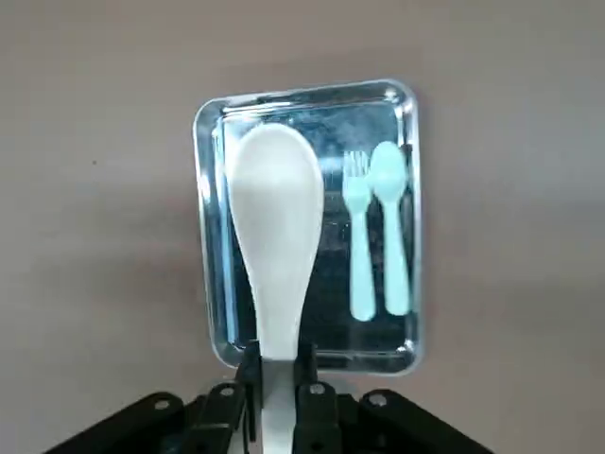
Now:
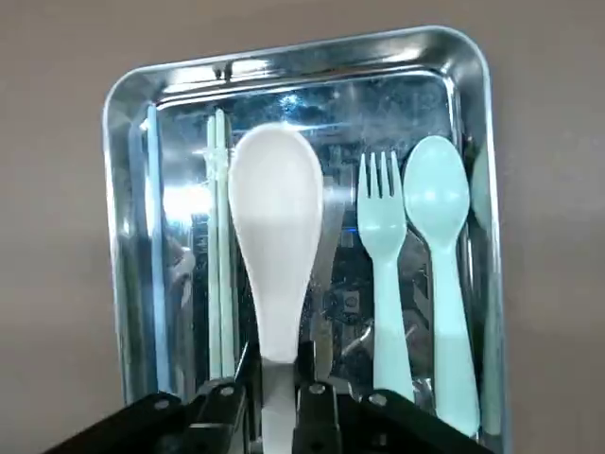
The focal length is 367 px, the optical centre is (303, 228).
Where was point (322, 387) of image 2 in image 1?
on the gripper
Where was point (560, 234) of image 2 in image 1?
[458, 199]
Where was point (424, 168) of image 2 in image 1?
[381, 160]
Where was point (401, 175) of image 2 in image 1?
[368, 163]
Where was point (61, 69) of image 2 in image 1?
[160, 93]
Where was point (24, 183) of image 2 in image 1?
[137, 164]
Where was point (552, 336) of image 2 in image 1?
[452, 257]
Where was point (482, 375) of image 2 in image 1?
[411, 278]
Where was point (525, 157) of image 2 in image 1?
[440, 154]
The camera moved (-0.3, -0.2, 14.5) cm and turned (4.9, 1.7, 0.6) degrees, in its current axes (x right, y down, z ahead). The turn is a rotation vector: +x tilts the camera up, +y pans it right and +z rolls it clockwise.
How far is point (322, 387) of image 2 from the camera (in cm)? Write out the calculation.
Same point in image 1: it moves with the camera, so can't triangulate
Depth by eye ≈ 10.8 cm
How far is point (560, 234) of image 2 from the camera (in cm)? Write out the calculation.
Same point in image 1: (458, 199)
Lens distortion: small
With the camera's turn undone = (458, 199) rotated by (-4.9, -1.7, -0.6) degrees = (445, 229)
Parallax in x = 445 - 560 = -115 px
Pixels from centre = 445 - 303 = 142 px
Depth = (focal length × move right - pixels from centre × move ahead) / parallax = (367 × (-0.3) - 142 × 14.5) / (-115) = (-110.1 - 2059) / (-115) = -2169.1 / (-115) = 18.9 cm
